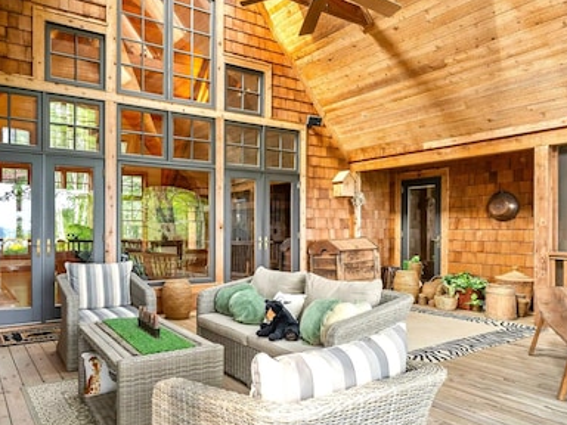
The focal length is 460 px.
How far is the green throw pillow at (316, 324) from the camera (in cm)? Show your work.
Edge pixels: (326, 299), (308, 344)
True size ≈ 35.0 cm
Apparent size = sqrt((326 - 308)^2 + (344 - 299)^2) = 48 px
Depth = focal length * true size / apparent size = 460 * 35.0 / 48 = 335.4 cm
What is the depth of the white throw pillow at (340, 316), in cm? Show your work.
Edge pixels: (321, 342), (370, 304)
True size ≈ 42.6 cm
Apparent size = sqrt((370 - 321)^2 + (342 - 304)^2) = 62 px
Depth = focal length * true size / apparent size = 460 * 42.6 / 62 = 316.1 cm
